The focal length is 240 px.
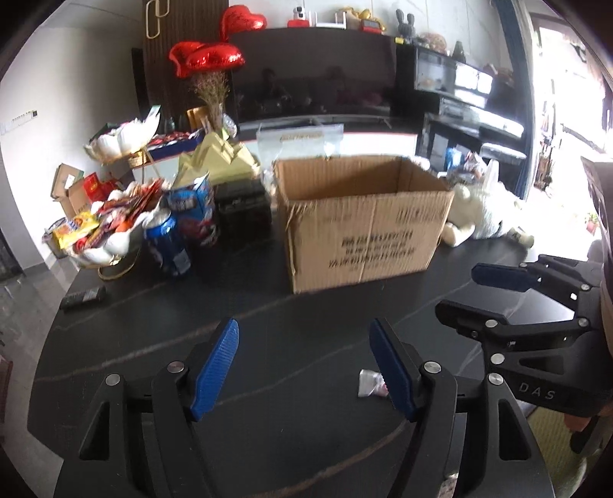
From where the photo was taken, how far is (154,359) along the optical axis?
0.265m

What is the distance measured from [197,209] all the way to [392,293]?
35.8cm

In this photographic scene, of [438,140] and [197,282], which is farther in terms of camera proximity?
[438,140]

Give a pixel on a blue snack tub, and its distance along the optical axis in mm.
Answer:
(195, 207), 382 mm

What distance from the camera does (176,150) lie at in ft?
3.942

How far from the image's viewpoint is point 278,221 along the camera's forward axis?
505mm

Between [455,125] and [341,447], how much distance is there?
7.092 feet

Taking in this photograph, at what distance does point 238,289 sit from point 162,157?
1.361 m

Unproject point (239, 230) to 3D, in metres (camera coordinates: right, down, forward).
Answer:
(-0.129, -0.059, 0.457)

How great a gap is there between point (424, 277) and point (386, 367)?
1.044 ft

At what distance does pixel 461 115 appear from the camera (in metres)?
1.146

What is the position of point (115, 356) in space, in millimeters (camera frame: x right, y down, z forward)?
(-295, 150, 259)

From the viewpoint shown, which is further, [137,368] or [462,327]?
[137,368]

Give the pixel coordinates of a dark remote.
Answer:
(82, 297)

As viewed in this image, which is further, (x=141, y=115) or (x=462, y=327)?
(x=141, y=115)

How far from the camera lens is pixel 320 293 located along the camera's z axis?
0.350m

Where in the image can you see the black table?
(268,306)

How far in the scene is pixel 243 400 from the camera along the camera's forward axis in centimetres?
23.2

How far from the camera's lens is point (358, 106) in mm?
1458

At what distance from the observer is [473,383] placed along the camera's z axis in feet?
0.211

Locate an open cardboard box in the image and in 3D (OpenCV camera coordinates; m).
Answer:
(364, 226), at (0.074, -0.041, 0.279)

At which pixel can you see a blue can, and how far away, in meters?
[168,245], 0.338 meters
